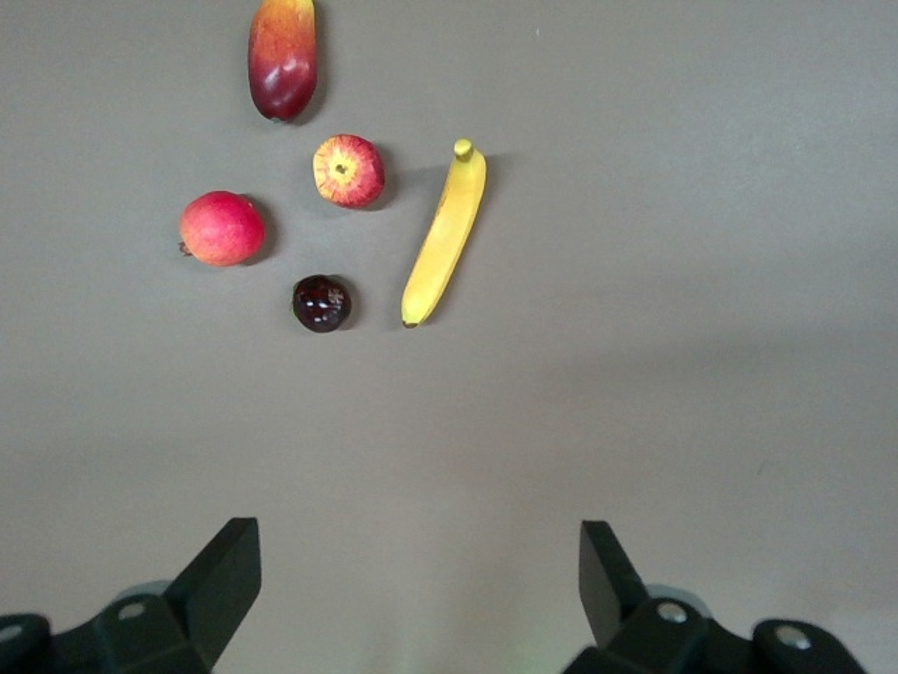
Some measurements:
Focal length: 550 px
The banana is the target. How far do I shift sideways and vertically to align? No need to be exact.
Jog 0cm to the right and 14cm up.
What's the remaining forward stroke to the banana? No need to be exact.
That'd be 39cm.
